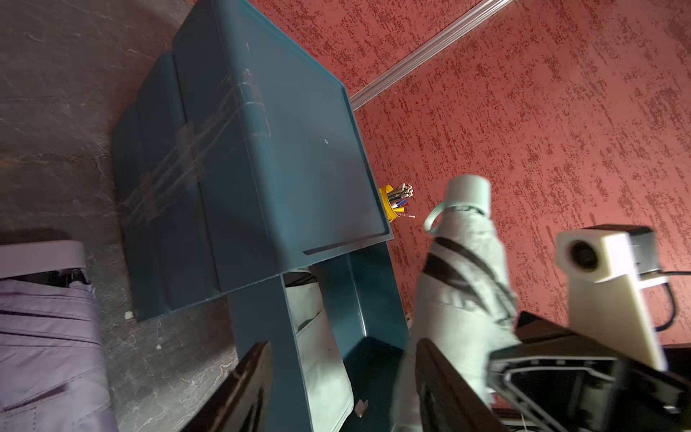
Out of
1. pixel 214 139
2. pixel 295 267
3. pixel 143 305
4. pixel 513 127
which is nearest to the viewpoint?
pixel 295 267

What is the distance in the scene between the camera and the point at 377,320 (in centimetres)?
31.3

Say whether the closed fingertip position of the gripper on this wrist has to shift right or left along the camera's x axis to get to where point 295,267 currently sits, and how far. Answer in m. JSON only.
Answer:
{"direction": "left", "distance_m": 0.029}

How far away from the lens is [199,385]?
0.906 ft

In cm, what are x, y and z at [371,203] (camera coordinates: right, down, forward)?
(3.4, -1.1, 28.5)

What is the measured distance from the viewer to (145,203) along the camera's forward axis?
229 millimetres

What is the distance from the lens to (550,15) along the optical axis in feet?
2.08

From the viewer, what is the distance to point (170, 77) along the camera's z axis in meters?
0.20

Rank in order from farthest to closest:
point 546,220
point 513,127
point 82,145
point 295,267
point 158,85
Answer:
point 513,127
point 546,220
point 82,145
point 158,85
point 295,267

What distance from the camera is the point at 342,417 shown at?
0.638 feet

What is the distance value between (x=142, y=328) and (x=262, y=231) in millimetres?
216

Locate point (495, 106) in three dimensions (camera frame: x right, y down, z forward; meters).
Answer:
(0.439, -0.289, 0.695)

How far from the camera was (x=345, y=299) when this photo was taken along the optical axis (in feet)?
1.00

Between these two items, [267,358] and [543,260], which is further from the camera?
[543,260]

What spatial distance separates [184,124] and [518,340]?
29.8 cm

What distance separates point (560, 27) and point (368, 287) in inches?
32.01

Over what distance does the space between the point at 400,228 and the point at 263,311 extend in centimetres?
72.3

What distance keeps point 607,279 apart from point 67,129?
19.60 inches

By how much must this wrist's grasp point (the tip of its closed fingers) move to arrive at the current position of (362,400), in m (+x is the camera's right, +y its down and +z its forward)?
(0.019, 0.122, 0.145)

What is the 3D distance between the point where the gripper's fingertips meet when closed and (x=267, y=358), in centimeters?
2.8

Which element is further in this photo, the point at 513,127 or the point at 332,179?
the point at 513,127

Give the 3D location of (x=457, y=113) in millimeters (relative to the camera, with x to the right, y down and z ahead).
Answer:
(355, -292, 748)

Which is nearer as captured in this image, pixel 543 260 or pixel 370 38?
pixel 543 260

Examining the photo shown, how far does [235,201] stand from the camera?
0.533 ft

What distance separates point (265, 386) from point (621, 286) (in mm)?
234

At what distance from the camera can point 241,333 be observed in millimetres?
171

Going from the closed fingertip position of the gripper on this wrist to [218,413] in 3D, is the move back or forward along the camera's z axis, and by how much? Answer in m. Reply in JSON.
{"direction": "back", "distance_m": 0.033}
